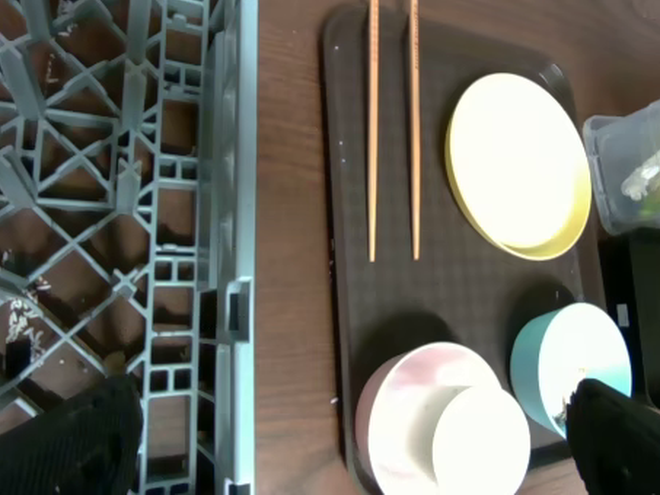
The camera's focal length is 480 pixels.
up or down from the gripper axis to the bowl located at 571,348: down
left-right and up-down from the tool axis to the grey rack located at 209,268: left by 8.7 centimeters, down by 7.1 centimeters
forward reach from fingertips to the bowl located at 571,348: 26.7 centimeters
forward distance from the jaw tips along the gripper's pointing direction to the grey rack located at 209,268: 17.4 centimeters
